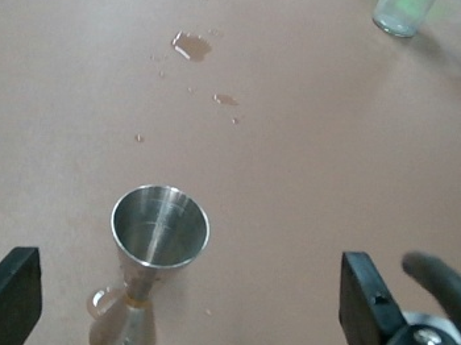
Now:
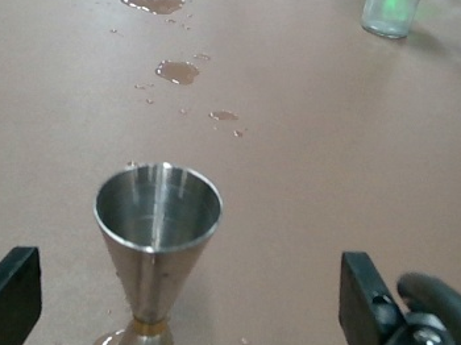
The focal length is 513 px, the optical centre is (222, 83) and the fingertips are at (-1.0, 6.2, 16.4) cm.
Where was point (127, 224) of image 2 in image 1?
[132, 226]
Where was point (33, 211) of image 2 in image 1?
[49, 171]
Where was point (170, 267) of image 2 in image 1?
[162, 275]
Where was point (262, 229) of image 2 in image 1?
[241, 216]
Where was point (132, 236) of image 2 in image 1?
[135, 237]
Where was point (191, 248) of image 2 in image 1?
[181, 266]
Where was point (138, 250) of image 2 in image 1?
[137, 261]
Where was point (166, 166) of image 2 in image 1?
[173, 190]
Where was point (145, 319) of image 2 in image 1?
[135, 296]
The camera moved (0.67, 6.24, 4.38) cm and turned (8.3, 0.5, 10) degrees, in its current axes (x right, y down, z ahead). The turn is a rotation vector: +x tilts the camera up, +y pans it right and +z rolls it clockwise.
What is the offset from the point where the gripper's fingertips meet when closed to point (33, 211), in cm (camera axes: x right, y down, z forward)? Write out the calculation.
In image 1: (49, 171)
Lens distortion: small
Corrected for the turn = (49, 171) rotated by (-8.3, -0.5, -10) degrees = (62, 281)
Disparity in y = 281 - 211 = 70 px
Pixels from centre = 281 - 83 = 198 px
Depth = (focal length * move down - pixels from centre * move ahead) / disparity = (513 * 6.24 - 198 * 4.38) / 70 = (3201.12 - 867.24) / 70 = 2333.88 / 70 = 33.3 cm
Right of the camera ~ -12.4 cm
Down from the camera ~ 8.4 cm
Offset = (right, down, depth) - fingertips = (-12.4, 8.4, 33.3) - (-1.0, 6.2, 16.4) = (-11.4, 2.2, 16.9) cm
Between the fingers? no
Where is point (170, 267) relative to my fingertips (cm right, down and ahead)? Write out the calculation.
In image 1: (162, 275)
Lens distortion: small
Corrected for the turn = (162, 275) rotated by (-8.3, -0.5, -10) degrees = (197, 374)
Disparity in y = 374 - 267 = 107 px
Pixels from centre = 374 - 83 = 291 px
Depth = (focal length * move down - pixels from centre * move ahead) / disparity = (513 * 6.24 - 291 * 4.38) / 107 = (3201.12 - 1274.58) / 107 = 1926.54 / 107 = 18.0 cm
Right of the camera = (x - centre x) * depth / focal length = (170 - 222) * 18.0 / 513 = -1.8 cm
Down from the camera = (y - centre y) * depth / focal length = (267 - 83) * 18.0 / 513 = 6.5 cm
Offset = (right, down, depth) - fingertips = (-1.8, 6.5, 18.0) - (-1.0, 6.2, 16.4) = (-0.8, 0.3, 1.6) cm
Between the fingers? no
